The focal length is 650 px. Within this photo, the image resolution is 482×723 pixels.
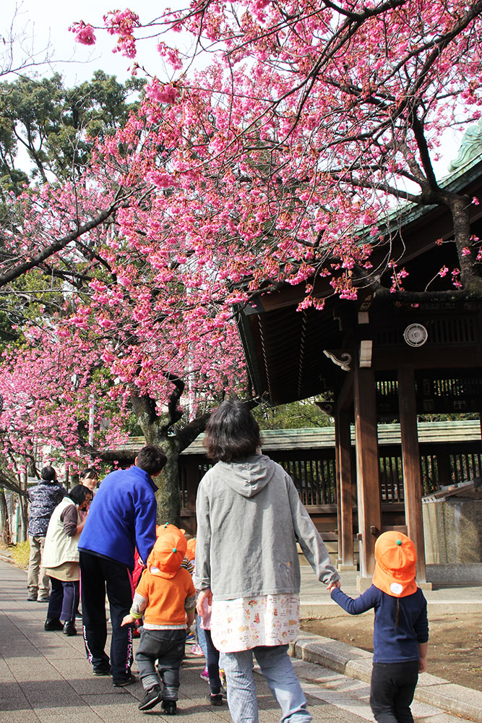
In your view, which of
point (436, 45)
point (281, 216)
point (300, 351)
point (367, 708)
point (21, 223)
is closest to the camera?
point (367, 708)

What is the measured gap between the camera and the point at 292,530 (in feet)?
10.1

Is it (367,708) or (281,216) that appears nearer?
(367,708)

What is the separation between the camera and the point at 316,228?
26.8ft

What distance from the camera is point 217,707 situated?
425cm

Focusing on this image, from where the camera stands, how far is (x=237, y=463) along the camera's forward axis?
10.2 feet

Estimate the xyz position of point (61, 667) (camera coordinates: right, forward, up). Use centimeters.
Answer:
(-142, 516, -242)

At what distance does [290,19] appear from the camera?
518 cm

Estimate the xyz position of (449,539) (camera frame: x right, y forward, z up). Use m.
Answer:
(3.34, 10.45, -2.85)

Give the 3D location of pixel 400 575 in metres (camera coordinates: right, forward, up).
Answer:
(0.79, 3.22, -1.05)

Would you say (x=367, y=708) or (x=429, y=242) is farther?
(x=429, y=242)

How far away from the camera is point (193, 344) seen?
14.9 m

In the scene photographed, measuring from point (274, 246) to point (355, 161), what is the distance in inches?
50.6

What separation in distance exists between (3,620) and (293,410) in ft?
59.5

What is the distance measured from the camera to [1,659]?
550 cm

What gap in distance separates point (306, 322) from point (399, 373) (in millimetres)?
1389

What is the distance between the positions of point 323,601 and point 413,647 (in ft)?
16.2

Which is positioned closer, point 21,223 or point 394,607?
point 394,607

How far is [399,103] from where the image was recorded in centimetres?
637

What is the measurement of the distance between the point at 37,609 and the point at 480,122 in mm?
8530

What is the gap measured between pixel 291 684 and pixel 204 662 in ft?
10.2

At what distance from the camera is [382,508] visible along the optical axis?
582 inches

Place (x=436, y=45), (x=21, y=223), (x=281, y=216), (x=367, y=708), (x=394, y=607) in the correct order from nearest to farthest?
(x=394, y=607), (x=367, y=708), (x=436, y=45), (x=281, y=216), (x=21, y=223)
